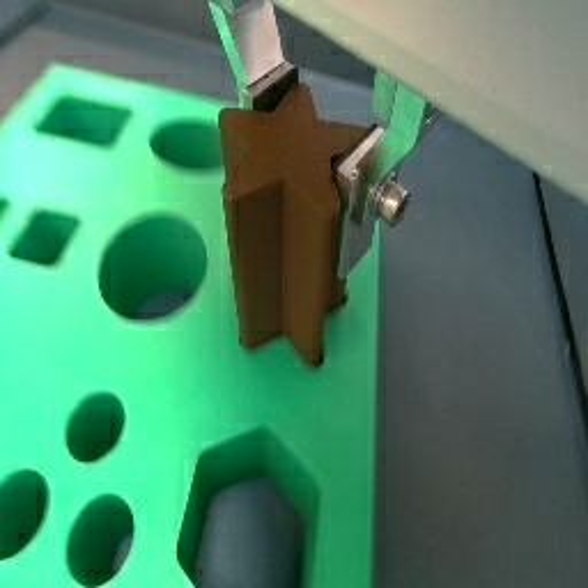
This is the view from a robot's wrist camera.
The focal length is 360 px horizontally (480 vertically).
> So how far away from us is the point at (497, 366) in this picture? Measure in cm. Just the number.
22.5
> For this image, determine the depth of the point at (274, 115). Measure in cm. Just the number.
13.6
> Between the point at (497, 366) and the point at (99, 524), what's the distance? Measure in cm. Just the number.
22.5
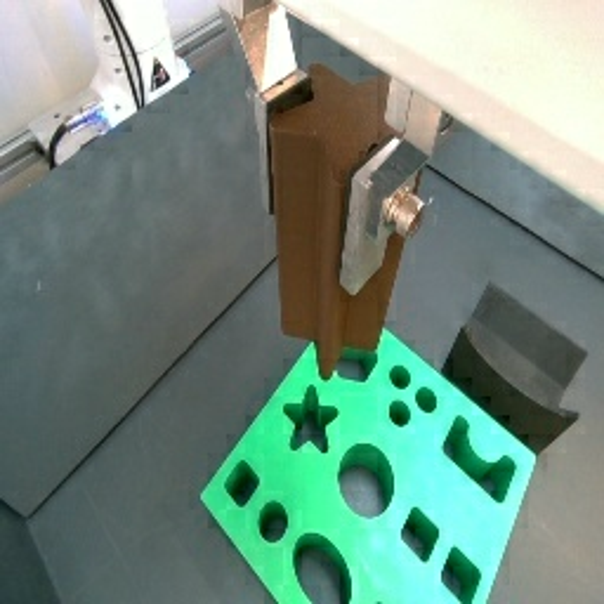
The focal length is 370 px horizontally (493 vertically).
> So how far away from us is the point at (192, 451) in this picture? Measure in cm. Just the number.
41.1
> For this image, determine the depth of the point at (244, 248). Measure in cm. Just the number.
50.5
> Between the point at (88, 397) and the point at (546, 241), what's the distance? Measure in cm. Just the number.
63.0
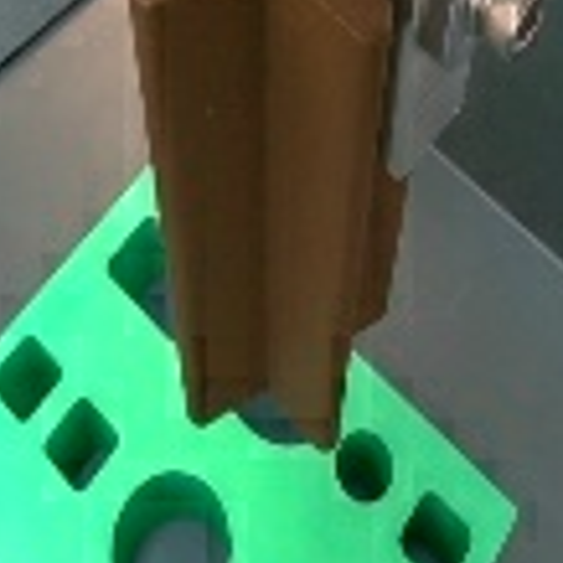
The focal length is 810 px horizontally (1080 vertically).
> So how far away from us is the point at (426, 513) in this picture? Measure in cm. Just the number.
38.5
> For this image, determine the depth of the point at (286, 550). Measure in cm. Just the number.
36.0
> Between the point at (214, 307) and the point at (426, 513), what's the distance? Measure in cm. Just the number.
25.7
